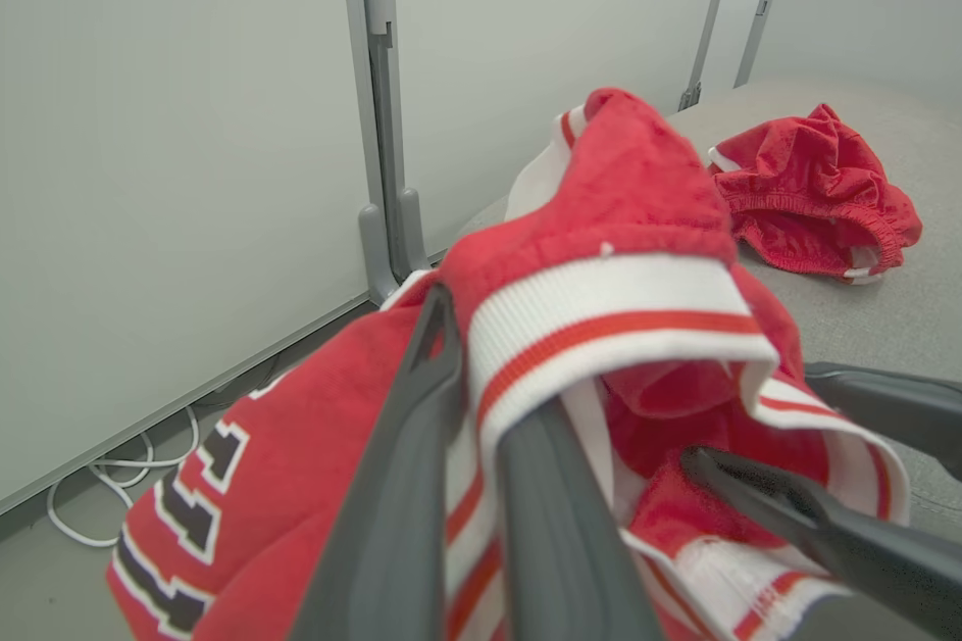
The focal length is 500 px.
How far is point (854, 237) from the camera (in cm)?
41.7
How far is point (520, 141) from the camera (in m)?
1.00
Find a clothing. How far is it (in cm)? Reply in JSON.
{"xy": [826, 220], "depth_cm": 43.7}
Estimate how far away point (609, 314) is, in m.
0.08
